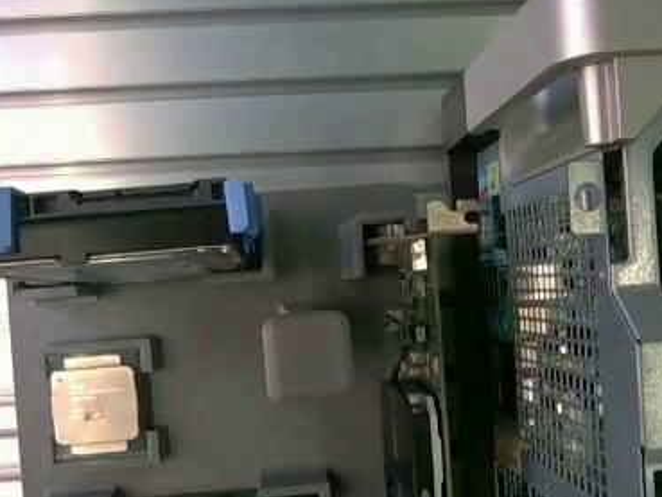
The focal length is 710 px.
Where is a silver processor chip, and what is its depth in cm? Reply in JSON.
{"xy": [92, 388], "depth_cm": 35.5}
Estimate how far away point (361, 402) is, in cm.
37.1
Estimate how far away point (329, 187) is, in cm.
38.1
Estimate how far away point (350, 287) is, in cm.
37.4
